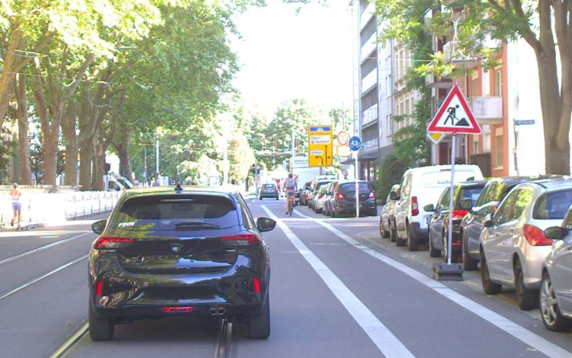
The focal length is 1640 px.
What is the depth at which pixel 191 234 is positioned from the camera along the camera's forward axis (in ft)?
47.6

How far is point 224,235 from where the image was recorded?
14.5m

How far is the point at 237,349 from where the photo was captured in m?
14.8

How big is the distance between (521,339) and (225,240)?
3258mm

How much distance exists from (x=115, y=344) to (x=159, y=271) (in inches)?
35.3

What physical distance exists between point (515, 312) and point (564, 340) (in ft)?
10.2

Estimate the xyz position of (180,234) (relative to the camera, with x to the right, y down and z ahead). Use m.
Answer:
(-0.94, 0.49, 14.51)

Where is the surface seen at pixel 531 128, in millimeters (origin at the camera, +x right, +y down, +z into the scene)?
(9502, -1958, 63811)

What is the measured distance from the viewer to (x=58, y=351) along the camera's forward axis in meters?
14.6

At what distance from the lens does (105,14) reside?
213 feet

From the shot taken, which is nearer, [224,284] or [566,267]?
[224,284]

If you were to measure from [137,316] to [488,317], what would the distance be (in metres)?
5.19

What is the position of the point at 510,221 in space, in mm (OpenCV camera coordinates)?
(2924, 542, 21373)

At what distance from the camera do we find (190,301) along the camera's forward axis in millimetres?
14428

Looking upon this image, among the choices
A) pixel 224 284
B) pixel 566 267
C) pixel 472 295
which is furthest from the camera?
pixel 472 295

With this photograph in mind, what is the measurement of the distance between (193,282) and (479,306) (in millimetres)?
6207

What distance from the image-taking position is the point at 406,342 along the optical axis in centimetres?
1527

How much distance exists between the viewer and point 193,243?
14381 millimetres

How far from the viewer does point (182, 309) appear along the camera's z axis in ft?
47.4

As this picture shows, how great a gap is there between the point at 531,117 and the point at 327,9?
21223mm

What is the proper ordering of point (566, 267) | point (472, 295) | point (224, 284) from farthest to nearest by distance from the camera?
1. point (472, 295)
2. point (566, 267)
3. point (224, 284)
